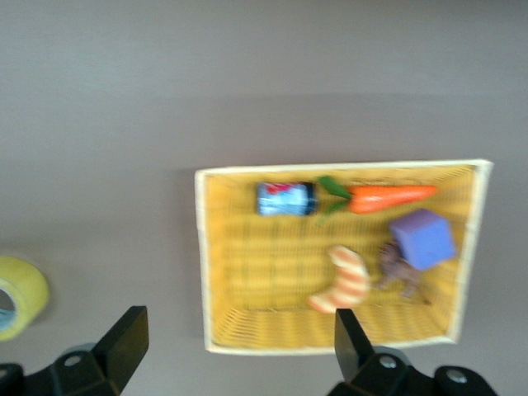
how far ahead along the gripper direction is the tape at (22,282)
around 279 millimeters
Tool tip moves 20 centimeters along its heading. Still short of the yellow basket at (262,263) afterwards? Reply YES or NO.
YES
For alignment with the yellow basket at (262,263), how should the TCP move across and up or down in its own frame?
9 millimeters right; 81 millimeters down
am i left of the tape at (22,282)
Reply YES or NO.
NO
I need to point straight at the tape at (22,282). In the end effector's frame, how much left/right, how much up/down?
332 millimeters left; 91 millimeters down
